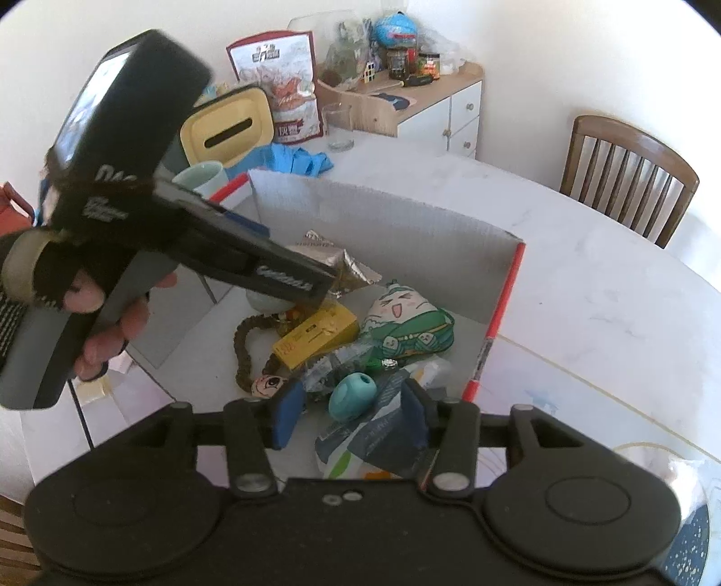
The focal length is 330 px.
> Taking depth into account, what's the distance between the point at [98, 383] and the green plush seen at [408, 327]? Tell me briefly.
approx 33.6 cm
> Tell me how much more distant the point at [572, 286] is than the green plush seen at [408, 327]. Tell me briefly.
Close to 6.1 cm.
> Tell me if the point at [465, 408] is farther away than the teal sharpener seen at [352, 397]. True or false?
False.
